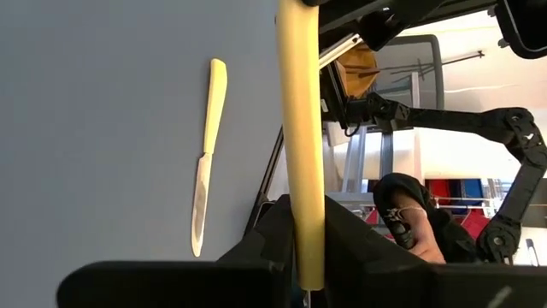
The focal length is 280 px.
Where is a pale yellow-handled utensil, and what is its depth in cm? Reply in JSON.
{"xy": [297, 22], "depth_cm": 7.3}
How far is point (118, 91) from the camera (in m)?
0.220
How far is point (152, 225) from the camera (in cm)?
24.4
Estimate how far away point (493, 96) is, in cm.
283.8
